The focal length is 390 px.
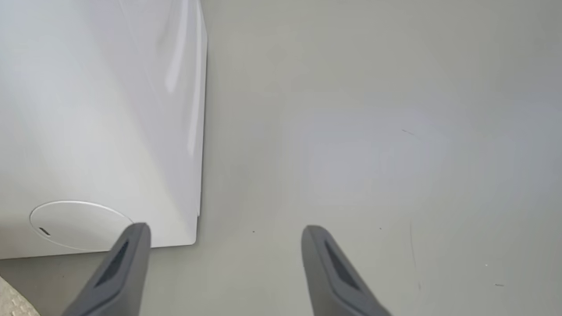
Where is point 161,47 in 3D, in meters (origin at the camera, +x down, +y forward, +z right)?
(-0.103, 0.347, -0.111)

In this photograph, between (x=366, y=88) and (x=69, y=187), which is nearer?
(x=69, y=187)

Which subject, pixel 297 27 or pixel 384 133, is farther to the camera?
pixel 297 27

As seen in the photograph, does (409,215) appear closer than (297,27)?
Yes

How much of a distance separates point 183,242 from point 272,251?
4.02 inches

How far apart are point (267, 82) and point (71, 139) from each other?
0.388 metres

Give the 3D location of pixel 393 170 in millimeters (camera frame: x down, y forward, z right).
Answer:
(17, 500, 138)

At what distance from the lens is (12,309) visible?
0.298 meters

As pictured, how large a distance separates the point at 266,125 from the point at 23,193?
1.098ft

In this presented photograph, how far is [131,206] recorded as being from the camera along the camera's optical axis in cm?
35.0

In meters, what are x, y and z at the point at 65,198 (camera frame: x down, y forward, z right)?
(0.038, 0.328, -0.200)

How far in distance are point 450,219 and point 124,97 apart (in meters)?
0.374

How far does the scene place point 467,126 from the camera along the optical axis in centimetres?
53.9

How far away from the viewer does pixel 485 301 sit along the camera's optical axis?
1.298 feet

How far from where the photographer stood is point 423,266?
42.0 cm

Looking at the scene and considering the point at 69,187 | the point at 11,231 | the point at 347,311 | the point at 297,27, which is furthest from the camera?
the point at 297,27

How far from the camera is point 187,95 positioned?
0.446m

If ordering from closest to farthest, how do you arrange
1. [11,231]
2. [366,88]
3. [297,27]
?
1. [11,231]
2. [366,88]
3. [297,27]

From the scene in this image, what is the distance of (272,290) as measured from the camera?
406 mm

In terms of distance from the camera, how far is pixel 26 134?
258 mm

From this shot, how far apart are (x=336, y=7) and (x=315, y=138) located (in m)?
0.318

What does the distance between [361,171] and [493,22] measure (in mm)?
375

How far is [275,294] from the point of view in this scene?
15.88 inches
